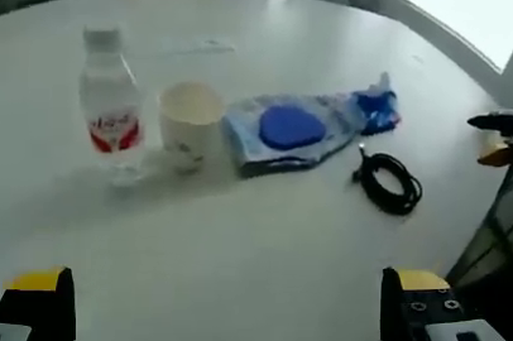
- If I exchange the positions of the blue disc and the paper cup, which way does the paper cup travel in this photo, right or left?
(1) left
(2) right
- 2
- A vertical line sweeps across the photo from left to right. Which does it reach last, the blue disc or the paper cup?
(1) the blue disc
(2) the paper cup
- 1
